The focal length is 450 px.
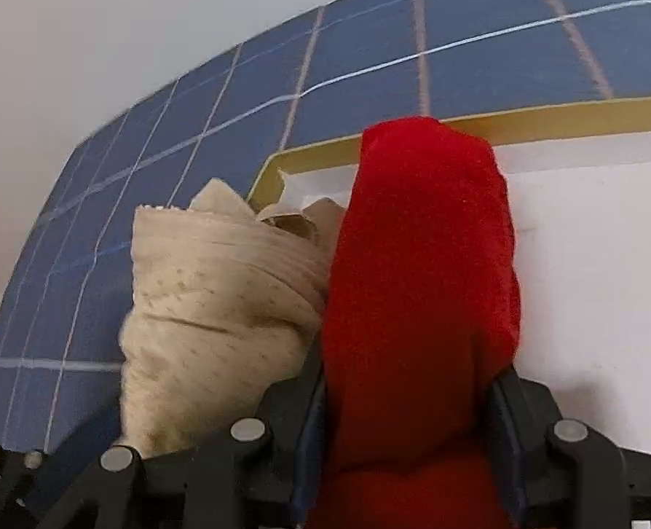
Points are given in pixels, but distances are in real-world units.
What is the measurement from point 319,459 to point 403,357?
26 millimetres

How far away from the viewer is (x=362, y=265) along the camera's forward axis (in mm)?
100

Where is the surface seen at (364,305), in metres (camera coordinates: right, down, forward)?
(0.008, 0.009, 0.095)

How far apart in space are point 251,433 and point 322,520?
0.030 m

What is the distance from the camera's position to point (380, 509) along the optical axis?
0.084m

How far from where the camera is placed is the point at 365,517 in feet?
0.280

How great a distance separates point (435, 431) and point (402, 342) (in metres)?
0.020

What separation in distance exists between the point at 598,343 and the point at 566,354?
0.037ft

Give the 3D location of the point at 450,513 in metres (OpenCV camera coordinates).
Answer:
(0.023, 0.052, 0.080)

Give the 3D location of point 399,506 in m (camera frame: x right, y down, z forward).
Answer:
(0.013, 0.051, 0.084)

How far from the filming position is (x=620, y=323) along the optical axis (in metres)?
0.124

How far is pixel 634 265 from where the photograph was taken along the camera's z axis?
5.10 inches

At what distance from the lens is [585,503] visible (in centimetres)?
5.2

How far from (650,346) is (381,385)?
0.311 feet

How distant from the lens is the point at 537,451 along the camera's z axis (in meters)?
0.066

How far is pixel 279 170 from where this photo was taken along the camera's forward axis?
24.3 cm

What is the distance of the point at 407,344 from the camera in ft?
0.286

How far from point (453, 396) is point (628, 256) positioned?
0.098m
